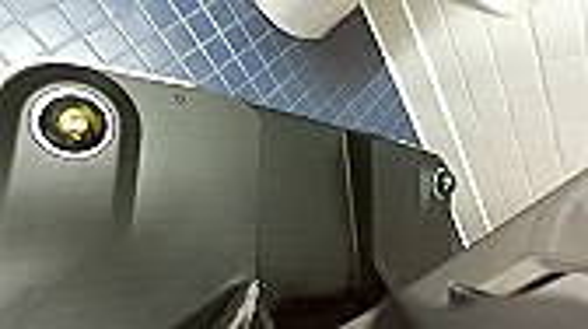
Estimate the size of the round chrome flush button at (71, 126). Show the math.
Real size ~ 5.3 cm
Edges: (71, 85), (71, 155)
Apparent size = 155 - 85 = 70 px
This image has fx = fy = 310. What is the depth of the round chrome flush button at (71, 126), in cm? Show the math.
Distance from the camera = focal length * real size / apparent size = 310 * 5.3 / 70 = 23.5 cm
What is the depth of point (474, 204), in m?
1.057
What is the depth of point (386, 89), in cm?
90.2
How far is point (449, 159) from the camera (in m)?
0.997
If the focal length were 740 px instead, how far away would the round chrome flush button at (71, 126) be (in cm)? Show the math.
Distance from the camera = focal length * real size / apparent size = 740 * 5.3 / 70 = 56.0 cm
